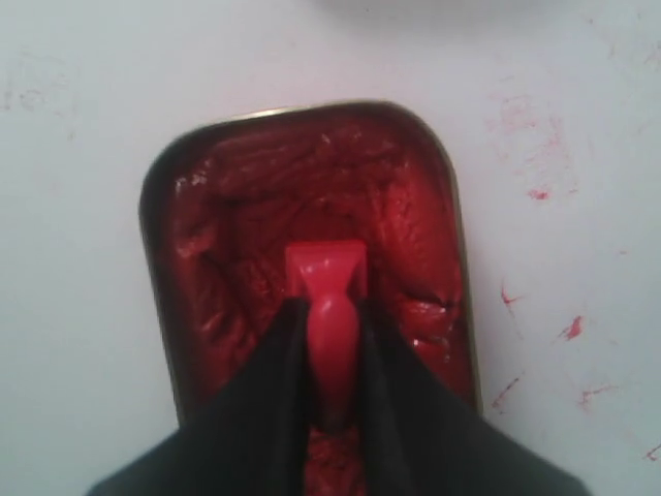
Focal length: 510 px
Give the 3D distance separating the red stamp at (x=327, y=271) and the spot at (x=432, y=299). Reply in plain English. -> About 3.4 cm, straight-line.
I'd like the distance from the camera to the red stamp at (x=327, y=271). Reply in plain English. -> Roughly 11.5 cm.
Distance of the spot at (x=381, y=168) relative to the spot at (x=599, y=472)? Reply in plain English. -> I get 12.8 cm.
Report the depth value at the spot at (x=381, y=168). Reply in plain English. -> 12.9 cm, roughly.
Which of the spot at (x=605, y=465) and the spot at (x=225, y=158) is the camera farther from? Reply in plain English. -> The spot at (x=605, y=465) lies farther out.
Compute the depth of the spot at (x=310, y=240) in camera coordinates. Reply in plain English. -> Looks like 13.2 cm.
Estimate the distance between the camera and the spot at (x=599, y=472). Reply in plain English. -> Approximately 16.8 cm.
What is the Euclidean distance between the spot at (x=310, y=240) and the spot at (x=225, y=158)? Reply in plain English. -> Around 3.0 cm.
